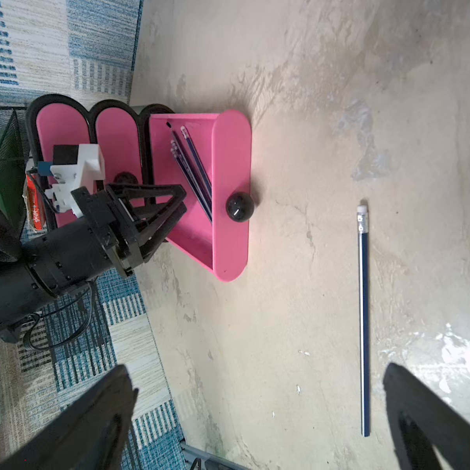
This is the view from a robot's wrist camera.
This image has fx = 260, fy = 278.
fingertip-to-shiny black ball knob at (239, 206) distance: 19.4 cm
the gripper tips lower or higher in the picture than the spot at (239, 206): lower
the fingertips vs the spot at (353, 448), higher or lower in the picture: higher
